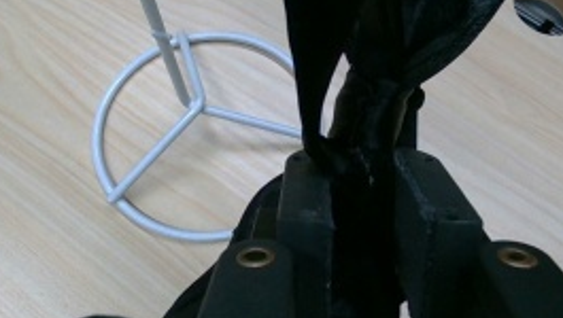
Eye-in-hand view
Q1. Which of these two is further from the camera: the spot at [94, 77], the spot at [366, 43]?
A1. the spot at [94, 77]

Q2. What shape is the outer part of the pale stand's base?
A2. A round ring

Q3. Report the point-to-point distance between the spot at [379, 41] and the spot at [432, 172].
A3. Roughly 26 millimetres in a straight line.

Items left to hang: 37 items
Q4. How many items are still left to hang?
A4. There are 37 items left to hang.

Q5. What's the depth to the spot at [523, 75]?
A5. It's 300 millimetres away.

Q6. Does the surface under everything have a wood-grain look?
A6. Yes, the surface has a light wood-grain look.

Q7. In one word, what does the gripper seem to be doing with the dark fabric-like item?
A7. Holding

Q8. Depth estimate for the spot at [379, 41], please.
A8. 82 millimetres from the camera.

